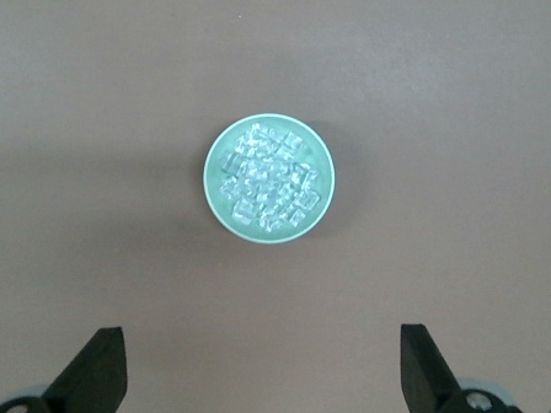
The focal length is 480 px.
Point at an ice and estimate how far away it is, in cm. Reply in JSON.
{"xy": [269, 177], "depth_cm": 52.2}
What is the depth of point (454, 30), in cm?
52.3
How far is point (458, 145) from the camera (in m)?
0.537
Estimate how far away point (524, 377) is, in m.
0.568
